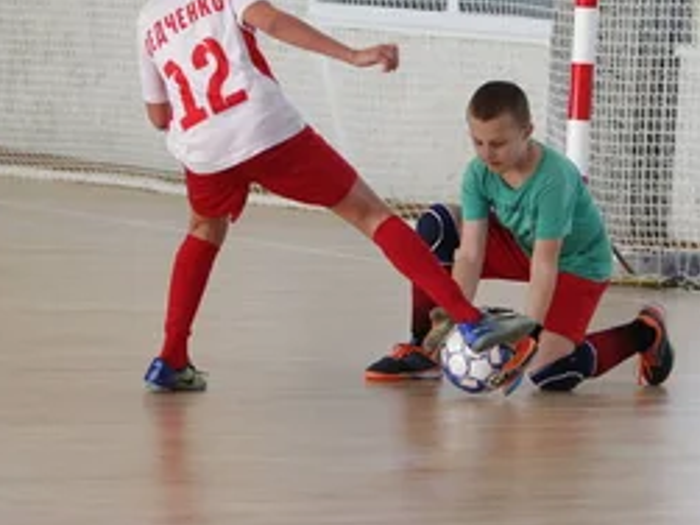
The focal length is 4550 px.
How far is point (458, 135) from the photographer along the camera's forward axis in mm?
19271

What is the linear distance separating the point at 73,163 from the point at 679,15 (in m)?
5.73

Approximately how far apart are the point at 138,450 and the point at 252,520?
115 centimetres

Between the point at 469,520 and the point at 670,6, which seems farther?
the point at 670,6

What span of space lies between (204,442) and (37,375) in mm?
1453

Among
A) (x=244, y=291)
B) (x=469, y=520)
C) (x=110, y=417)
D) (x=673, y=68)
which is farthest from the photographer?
(x=673, y=68)

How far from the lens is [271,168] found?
10.4 metres

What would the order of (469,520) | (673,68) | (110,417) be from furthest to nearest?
(673,68), (110,417), (469,520)

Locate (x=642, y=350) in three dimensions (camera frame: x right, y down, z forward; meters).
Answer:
(0.72, 0.22, 11.14)

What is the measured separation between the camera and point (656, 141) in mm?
16464

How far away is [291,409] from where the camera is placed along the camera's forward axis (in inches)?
406

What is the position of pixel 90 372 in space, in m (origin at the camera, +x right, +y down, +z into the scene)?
(-0.62, 0.27, 10.98)

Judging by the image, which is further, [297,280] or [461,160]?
[461,160]

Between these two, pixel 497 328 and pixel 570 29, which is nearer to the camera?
pixel 497 328

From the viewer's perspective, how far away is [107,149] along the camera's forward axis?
22.3 m

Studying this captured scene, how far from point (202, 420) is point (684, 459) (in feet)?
3.58

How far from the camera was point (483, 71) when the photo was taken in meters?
19.2

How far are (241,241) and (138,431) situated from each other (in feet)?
22.9

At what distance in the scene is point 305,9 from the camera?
2045 centimetres

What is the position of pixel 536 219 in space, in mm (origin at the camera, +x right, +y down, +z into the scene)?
(438, -101, 10664)

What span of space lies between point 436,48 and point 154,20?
9.23 metres

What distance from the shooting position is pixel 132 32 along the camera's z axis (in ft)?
72.3

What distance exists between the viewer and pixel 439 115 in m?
19.4
